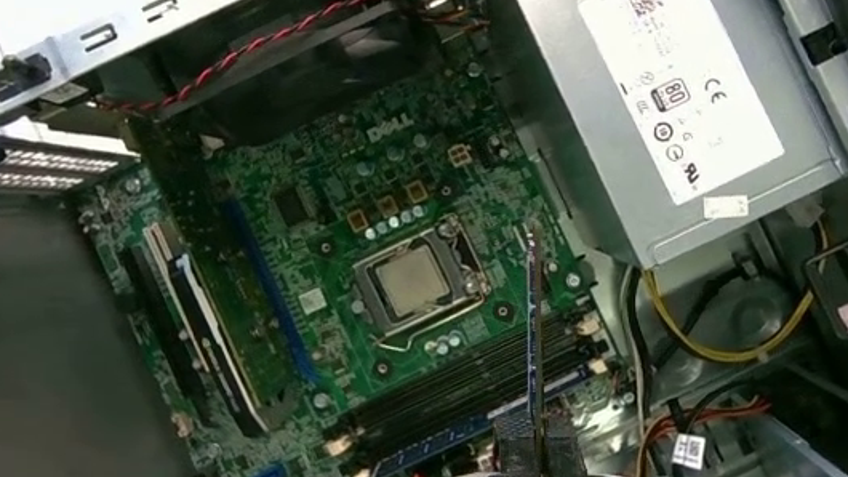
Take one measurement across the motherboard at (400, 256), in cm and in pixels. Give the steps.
Actual size ≈ 24.3 cm
Opposite edges: (145, 358), (547, 198)
Apparent size = sqrt((547 - 145)^2 + (358 - 198)^2) = 433 px
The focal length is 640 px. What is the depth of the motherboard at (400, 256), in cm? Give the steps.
Depth = focal length * actual size / apparent size = 640 * 24.3 / 433 = 35.9 cm
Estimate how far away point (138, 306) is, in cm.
35.2
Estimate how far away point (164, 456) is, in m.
0.336
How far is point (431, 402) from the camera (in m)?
0.351
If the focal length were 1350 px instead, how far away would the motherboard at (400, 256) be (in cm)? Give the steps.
Depth = focal length * actual size / apparent size = 1350 * 24.3 / 433 = 75.8 cm
